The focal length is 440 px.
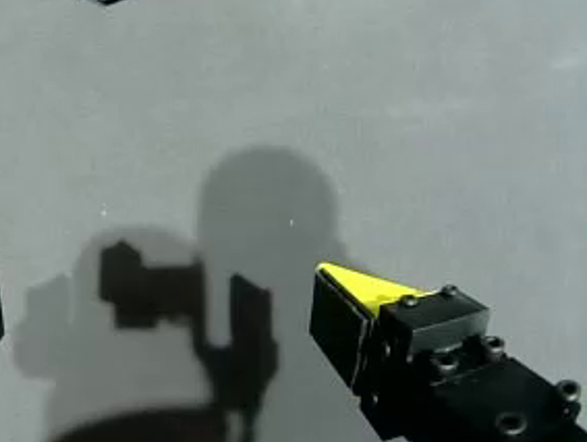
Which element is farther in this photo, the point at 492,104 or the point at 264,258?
the point at 492,104

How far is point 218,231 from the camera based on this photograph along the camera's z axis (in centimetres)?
23.0

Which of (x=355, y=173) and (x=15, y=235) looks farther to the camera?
(x=355, y=173)

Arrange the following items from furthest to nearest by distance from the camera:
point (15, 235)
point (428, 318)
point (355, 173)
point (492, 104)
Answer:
point (492, 104)
point (355, 173)
point (15, 235)
point (428, 318)

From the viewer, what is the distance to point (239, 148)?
0.769 feet

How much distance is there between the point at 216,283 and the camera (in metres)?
0.228

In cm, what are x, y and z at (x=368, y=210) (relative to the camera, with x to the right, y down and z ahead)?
(4.3, -0.5, 24.9)

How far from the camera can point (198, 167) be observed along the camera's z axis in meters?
0.229

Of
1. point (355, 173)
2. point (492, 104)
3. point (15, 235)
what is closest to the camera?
point (15, 235)

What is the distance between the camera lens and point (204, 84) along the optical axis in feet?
0.760

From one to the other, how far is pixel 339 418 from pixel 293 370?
1.74 inches

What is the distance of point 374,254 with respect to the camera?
0.249 metres

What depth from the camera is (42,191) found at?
0.208 metres

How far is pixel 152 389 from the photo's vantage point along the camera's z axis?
21.8cm

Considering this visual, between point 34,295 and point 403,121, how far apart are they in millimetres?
232

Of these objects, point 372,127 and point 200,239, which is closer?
point 200,239

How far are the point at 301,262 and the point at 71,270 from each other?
0.122 metres

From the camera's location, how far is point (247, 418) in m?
0.229

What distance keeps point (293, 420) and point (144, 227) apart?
139mm

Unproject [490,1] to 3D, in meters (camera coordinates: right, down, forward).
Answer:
(0.163, -0.149, 0.285)

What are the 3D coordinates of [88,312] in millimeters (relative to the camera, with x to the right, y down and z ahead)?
(-103, 52, 212)

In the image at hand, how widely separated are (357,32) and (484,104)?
3.99 inches

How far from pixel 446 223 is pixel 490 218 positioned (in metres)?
0.036
